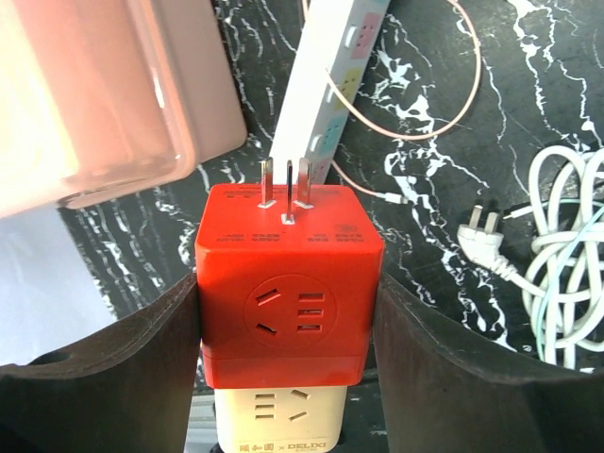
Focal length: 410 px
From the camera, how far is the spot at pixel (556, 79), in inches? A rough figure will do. 12in
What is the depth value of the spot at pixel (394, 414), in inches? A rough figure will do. 5in
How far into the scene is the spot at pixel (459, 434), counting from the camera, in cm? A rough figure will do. 7cm
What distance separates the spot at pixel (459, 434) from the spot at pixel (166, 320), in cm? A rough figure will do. 7cm
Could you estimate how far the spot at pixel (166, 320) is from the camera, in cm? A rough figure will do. 10cm
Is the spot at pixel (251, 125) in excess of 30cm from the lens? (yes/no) yes
